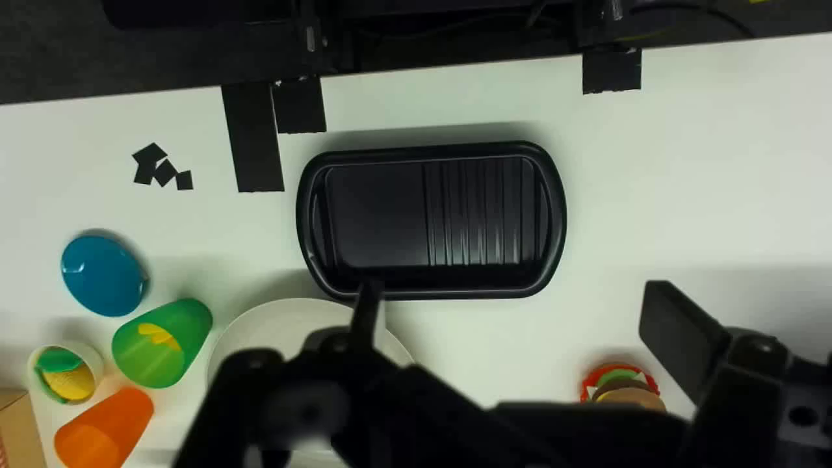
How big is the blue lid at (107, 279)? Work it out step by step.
Actual size ~ 9.8 cm
Edge pixels: (67, 247), (138, 304)
Size in the image = sqrt((138 - 67)**2 + (304 - 247)**2) = 91 px
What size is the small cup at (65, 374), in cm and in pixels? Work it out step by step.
Actual size ~ 7.0 cm
Edge pixels: (65, 341), (65, 403)
Size in the image = 403 - 341 = 62 px
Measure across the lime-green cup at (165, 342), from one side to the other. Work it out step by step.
Actual size ~ 7.2 cm
Edge pixels: (149, 311), (182, 375)
Size in the image = sqrt((182 - 149)**2 + (375 - 311)**2) = 72 px
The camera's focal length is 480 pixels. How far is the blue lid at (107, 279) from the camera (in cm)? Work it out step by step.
Distance = focal length * actual size / size in the image = 480 * 9.8 / 91 = 51.7 cm
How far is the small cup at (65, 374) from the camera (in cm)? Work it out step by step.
Distance = focal length * actual size / size in the image = 480 * 7.0 / 62 = 54.2 cm
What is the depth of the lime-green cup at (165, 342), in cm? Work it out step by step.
Distance = focal length * actual size / size in the image = 480 * 7.2 / 72 = 48.0 cm
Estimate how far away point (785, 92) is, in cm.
41.2
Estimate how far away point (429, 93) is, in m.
0.444
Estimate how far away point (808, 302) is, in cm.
46.6
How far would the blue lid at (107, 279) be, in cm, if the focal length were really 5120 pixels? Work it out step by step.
Distance = focal length * actual size / size in the image = 5120 * 9.8 / 91 = 551.4 cm
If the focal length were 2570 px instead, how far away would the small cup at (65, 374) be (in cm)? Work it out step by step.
Distance = focal length * actual size / size in the image = 2570 * 7.0 / 62 = 290.2 cm
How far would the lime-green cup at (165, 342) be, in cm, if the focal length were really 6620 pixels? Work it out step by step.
Distance = focal length * actual size / size in the image = 6620 * 7.2 / 72 = 662.0 cm
